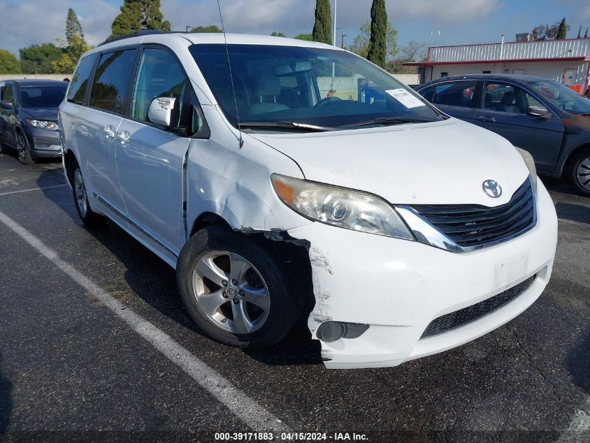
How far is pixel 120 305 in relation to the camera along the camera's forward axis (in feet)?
11.1

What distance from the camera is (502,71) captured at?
3551 centimetres

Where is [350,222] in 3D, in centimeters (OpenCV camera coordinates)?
(24, 1, 213)

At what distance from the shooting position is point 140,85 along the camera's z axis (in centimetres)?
357

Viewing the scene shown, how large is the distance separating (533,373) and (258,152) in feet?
6.10

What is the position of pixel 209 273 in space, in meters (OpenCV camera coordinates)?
(-0.47, 0.28, 2.65)

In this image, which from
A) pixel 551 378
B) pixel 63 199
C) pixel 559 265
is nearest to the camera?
pixel 551 378

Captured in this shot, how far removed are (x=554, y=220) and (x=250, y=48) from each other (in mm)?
2184

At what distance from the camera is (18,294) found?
3.59m

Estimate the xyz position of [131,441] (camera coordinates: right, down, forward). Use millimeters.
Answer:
(-718, 964, 2113)

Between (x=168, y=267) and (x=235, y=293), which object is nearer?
(x=235, y=293)

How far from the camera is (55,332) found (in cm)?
305

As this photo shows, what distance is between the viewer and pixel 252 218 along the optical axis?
7.52 ft

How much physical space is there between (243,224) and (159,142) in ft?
3.55

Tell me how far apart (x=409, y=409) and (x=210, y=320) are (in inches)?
45.3

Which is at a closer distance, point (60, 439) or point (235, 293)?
point (60, 439)

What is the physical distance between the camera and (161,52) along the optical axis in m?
3.32

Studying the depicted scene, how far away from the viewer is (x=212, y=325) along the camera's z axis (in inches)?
107

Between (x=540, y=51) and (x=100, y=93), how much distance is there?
3652 centimetres

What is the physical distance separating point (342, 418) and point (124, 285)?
218cm

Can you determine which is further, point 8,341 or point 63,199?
point 63,199

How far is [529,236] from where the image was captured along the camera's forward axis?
2.45 metres

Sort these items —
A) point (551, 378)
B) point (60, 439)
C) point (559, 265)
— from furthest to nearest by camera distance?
point (559, 265) → point (551, 378) → point (60, 439)
